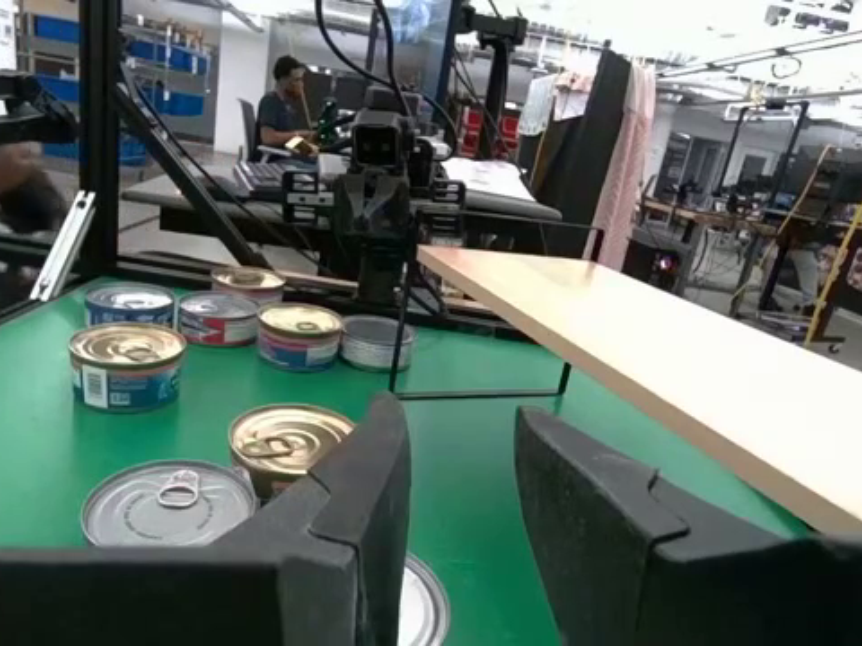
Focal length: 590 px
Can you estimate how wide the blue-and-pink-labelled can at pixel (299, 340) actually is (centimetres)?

8.1

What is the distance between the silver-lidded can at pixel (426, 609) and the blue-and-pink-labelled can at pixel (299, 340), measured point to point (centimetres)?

34.3

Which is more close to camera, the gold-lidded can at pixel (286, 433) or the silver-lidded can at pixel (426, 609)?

silver-lidded can

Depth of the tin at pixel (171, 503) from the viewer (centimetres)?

30.9

